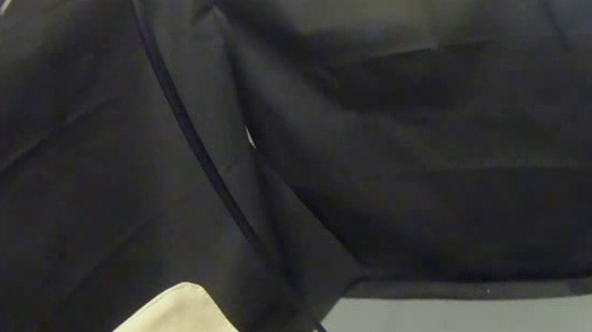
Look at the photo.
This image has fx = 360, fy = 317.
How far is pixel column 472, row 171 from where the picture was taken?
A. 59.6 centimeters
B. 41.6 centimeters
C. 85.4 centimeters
C

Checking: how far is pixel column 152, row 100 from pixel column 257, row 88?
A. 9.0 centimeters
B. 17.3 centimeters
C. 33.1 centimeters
C

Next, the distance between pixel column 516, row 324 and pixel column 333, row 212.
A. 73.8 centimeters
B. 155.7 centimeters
A

